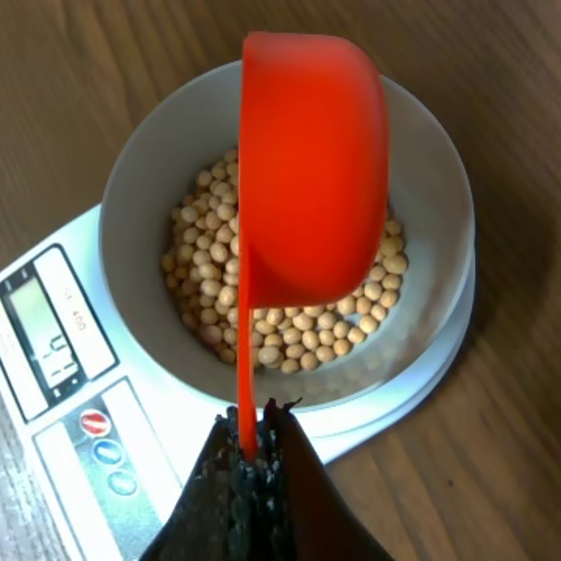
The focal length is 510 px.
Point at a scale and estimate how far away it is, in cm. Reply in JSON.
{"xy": [112, 423], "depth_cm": 22.1}
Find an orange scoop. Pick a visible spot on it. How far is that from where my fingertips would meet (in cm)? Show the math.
Where the fingertips would meet: pixel (240, 463), depth ≈ 9.5 cm
Orange scoop: pixel (314, 119), depth ≈ 9.7 cm
Ahead = object depth − fingertip depth = 9.7 − 9.5 = 0.2 cm
Right of the fingertips ≈ 1.4 cm
Down from the fingertips ≈ -6.5 cm
Straight-line distance = √(ahead² + right² + down²) = √(0.2² + 1.4² + (-6.5)²) = 6.7 cm
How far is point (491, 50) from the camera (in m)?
0.249
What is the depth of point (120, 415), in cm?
22.0
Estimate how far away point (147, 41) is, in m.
0.284
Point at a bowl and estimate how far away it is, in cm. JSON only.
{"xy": [186, 133], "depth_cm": 19.0}
